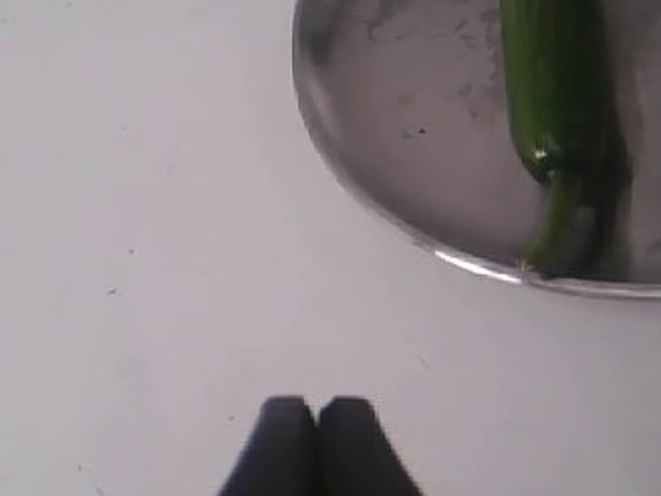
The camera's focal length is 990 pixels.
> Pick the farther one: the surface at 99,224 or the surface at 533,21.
The surface at 99,224.
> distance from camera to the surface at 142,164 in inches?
13.3 in.
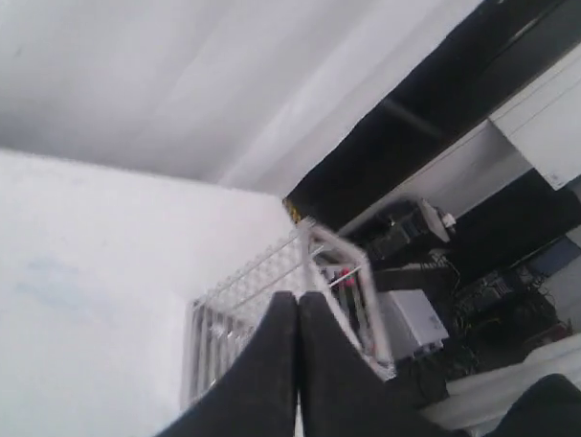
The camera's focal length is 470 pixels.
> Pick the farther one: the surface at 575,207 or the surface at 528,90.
The surface at 575,207.
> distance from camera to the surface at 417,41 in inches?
33.8 in.
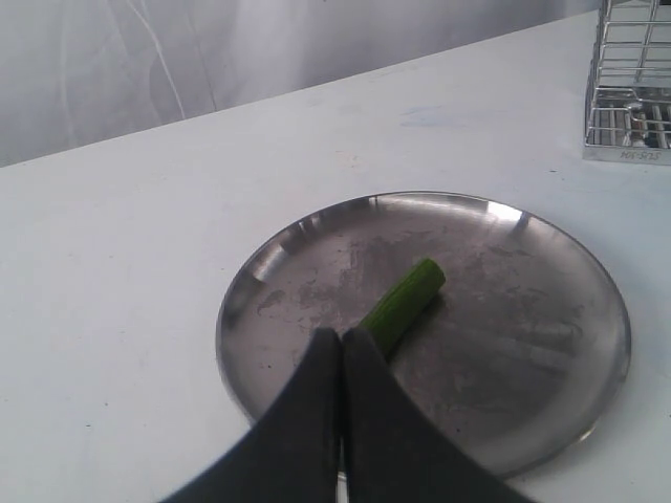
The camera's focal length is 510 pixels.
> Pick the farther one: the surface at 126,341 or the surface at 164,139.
The surface at 164,139.
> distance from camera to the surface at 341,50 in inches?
30.4 in.
